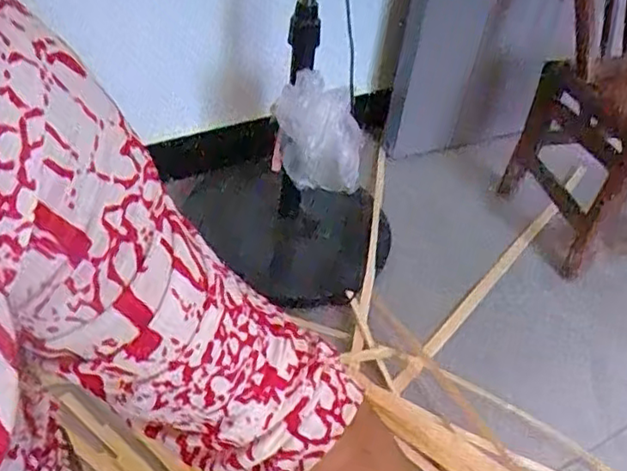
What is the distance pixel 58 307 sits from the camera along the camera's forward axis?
9.44 inches

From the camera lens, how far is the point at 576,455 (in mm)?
924

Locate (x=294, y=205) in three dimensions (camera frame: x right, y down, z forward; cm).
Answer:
(-3.5, -5.3, 117.8)

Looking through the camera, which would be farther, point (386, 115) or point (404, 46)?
point (386, 115)

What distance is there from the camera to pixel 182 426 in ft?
1.02

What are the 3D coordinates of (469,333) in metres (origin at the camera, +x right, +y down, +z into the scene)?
(0.295, 0.185, 1.237)

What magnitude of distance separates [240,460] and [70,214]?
6.14 inches

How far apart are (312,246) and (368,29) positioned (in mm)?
401

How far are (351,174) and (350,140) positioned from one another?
6.9 cm

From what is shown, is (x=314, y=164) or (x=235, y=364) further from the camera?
(x=314, y=164)

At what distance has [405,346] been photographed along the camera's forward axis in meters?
1.02

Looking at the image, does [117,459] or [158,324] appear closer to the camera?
[158,324]

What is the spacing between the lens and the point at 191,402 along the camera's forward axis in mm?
284

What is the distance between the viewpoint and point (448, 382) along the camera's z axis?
100.1 centimetres

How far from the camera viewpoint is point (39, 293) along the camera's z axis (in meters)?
0.23

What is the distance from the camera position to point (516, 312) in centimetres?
120.2

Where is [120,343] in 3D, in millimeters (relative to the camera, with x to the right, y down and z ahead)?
(-75, 42, 256)

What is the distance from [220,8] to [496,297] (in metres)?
0.72

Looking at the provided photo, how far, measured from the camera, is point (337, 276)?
1.21m

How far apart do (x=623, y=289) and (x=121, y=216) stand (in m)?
1.10

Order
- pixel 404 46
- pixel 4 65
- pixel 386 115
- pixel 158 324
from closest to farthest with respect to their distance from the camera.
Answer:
1. pixel 4 65
2. pixel 158 324
3. pixel 404 46
4. pixel 386 115

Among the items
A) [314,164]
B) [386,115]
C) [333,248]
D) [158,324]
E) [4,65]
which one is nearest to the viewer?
[4,65]

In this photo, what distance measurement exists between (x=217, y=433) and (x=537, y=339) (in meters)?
1.00
